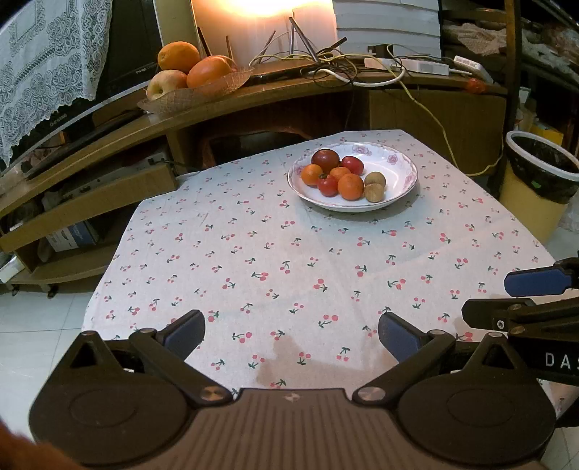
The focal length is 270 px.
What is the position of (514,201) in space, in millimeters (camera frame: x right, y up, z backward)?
(585, 128, -518)

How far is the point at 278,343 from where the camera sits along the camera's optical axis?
0.742ft

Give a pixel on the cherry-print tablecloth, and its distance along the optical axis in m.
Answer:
(289,260), 0.298 m

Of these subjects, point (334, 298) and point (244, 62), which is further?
point (244, 62)

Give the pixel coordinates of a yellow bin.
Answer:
(535, 188)

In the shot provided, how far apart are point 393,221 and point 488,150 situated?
534mm

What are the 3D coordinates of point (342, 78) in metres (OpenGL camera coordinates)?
(0.097, 0.323, -0.428)

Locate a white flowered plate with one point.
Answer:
(401,164)

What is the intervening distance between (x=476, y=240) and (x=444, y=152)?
397 millimetres

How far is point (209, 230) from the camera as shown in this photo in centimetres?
35.9

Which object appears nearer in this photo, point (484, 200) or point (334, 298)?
point (334, 298)

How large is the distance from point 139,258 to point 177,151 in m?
0.246

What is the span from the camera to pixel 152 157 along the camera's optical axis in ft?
1.542

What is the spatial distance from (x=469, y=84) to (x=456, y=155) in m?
0.192

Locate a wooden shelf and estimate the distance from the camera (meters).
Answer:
(216,105), 0.412 meters

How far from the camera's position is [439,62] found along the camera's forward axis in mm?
523

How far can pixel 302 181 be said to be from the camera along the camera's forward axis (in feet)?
1.240

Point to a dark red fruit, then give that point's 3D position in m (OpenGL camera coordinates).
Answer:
[325,160], at (0.050, 0.129, -0.371)

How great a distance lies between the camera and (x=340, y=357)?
0.681 feet

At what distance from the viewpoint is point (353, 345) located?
213mm

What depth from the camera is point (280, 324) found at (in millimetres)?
240

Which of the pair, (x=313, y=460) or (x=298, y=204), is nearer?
(x=313, y=460)
